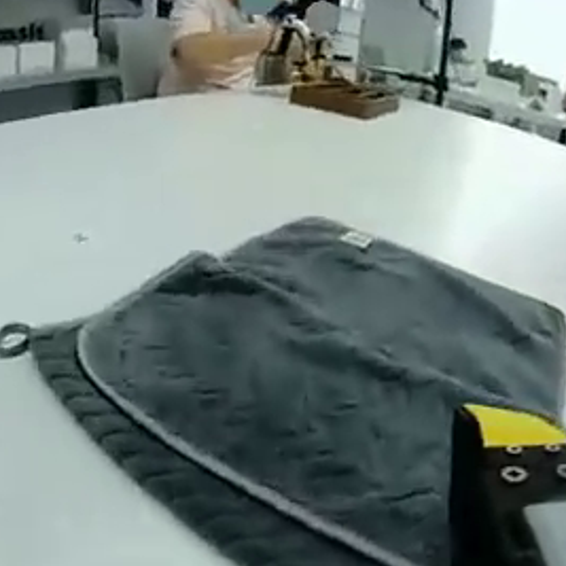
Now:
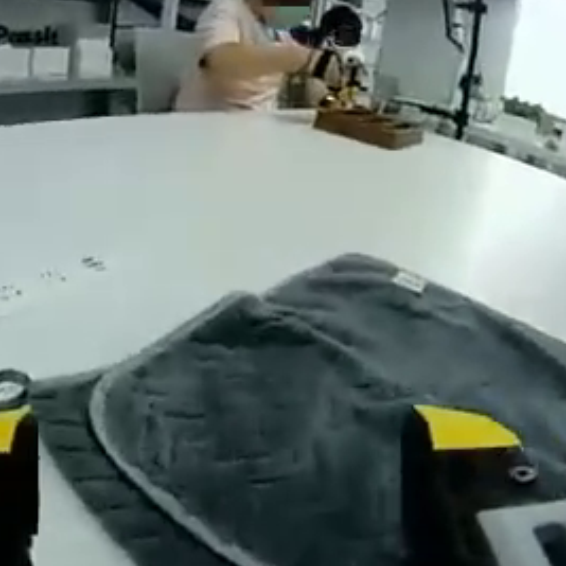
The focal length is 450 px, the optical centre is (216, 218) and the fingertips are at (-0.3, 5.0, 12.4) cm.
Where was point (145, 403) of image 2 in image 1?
[121, 340]
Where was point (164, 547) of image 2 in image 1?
[130, 441]
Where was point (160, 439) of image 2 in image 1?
[131, 366]
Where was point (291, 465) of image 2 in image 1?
[233, 381]
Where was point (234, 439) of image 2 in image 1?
[190, 364]
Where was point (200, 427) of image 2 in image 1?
[163, 355]
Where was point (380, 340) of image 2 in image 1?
[323, 288]
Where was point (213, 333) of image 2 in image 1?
[175, 285]
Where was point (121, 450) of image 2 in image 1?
[100, 374]
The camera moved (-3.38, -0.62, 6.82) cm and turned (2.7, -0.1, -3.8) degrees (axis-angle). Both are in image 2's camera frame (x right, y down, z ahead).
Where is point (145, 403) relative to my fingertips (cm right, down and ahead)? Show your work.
Same point in image 1: (121, 340)
Lens distortion: too large to triangulate
Depth by eye ≈ 21.9 cm
Right of the camera ≈ -3.7 cm
Down from the camera ≈ 9.7 cm
Offset = (right, down, depth) − fingertips = (-3.7, 9.7, 21.9) − (-0.3, 5.0, 12.4) = (-3.4, 4.7, 9.5) cm
Between the fingers? no
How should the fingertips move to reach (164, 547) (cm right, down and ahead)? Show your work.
Same point in image 1: (130, 441)
Lens distortion: too large to triangulate
Depth by eye ≈ 15.1 cm
Right of the camera ≈ -2.2 cm
Down from the camera ≈ 13.9 cm
Offset = (right, down, depth) − fingertips = (-2.2, 13.9, 15.1) − (-0.3, 5.0, 12.4) = (-1.9, 8.9, 2.7) cm
Between the fingers? no
